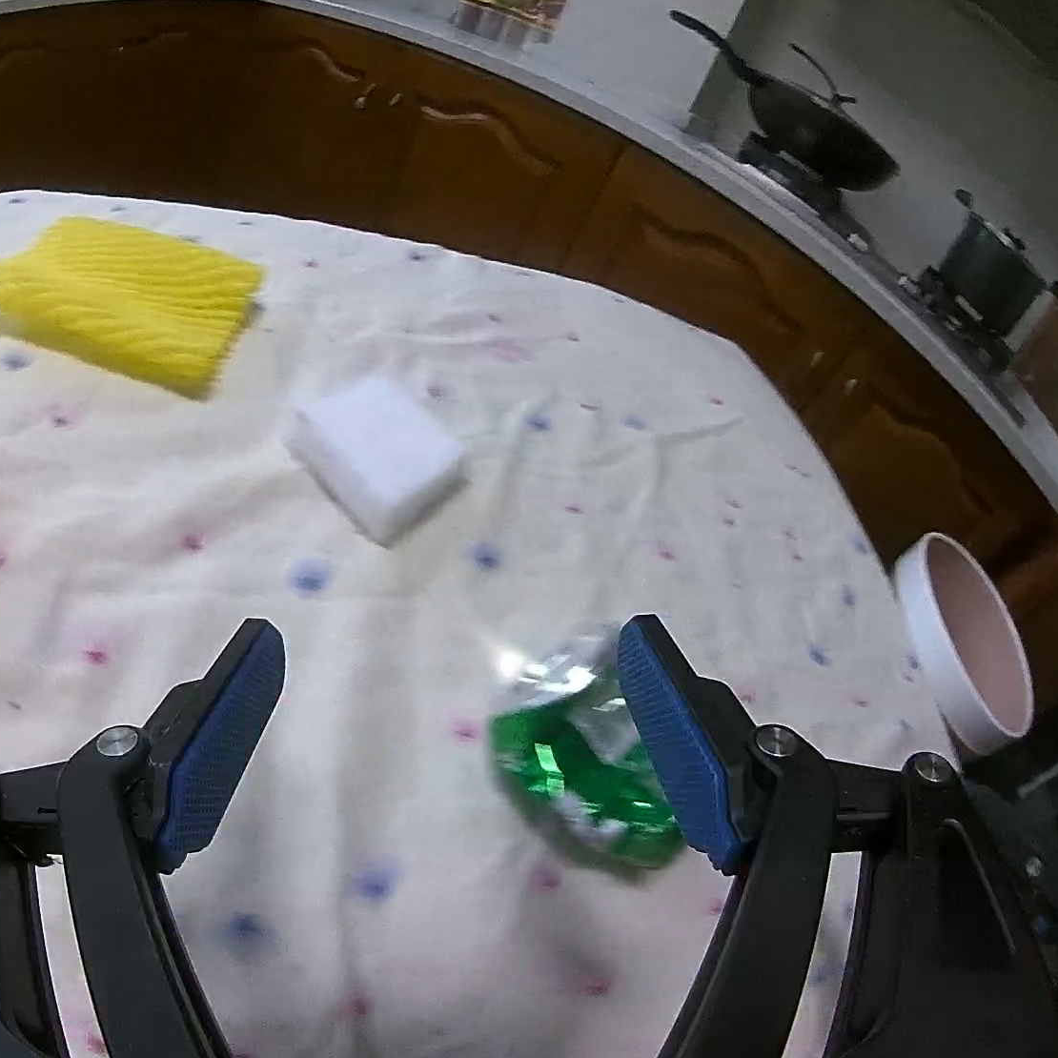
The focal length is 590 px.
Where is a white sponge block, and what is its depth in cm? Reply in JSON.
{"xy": [376, 451], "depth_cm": 23.0}
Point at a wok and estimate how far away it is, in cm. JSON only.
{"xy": [804, 124], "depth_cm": 71.1}
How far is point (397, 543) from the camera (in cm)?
22.7
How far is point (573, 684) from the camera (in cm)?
17.2
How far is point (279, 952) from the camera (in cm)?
11.7
